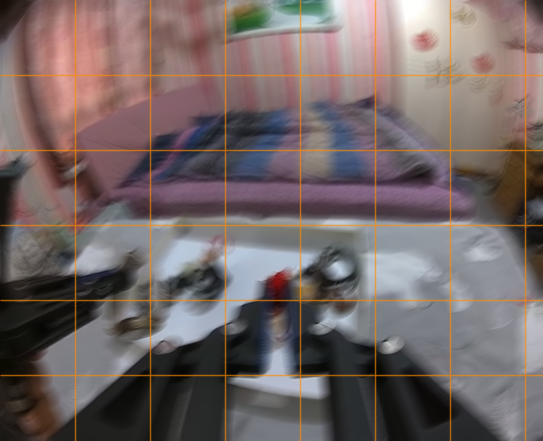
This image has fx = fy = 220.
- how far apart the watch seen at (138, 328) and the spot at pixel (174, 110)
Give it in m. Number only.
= 2.36
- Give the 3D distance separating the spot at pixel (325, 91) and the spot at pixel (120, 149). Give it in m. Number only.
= 2.31
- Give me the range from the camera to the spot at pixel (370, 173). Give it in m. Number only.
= 0.95
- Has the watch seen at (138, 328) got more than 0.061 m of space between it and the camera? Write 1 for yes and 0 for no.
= 1
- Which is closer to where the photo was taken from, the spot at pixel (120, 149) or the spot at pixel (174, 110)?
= spot at pixel (120, 149)
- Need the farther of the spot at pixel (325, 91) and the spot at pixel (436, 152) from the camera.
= spot at pixel (325, 91)
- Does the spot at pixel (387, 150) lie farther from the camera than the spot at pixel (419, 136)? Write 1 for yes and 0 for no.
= 0
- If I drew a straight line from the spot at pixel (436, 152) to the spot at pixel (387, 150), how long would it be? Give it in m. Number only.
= 0.33
